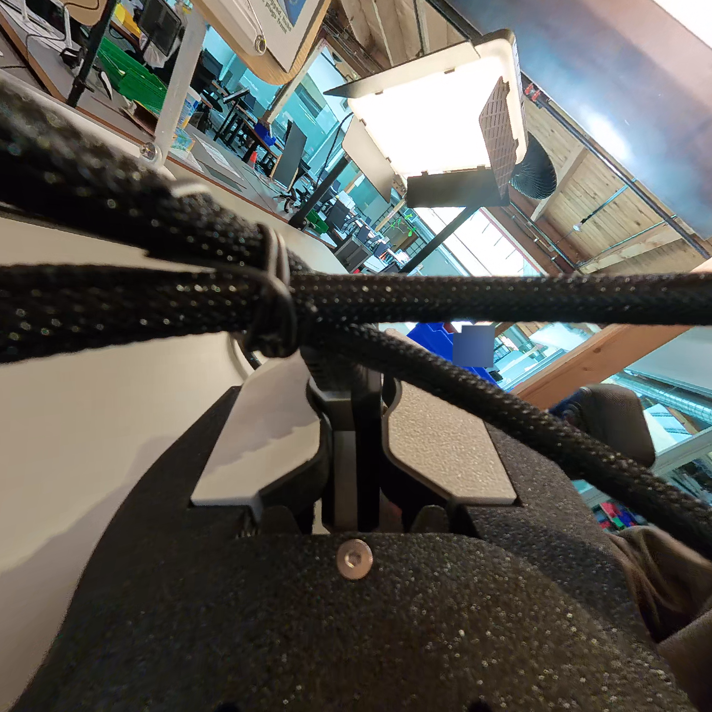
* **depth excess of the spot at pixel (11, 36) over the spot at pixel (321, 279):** 103.7 cm
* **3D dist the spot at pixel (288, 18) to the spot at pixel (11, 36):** 167.1 cm
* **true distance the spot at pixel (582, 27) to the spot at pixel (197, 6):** 238.0 cm
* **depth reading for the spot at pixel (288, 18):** 28.6 cm
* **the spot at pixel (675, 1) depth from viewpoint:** 139.9 cm
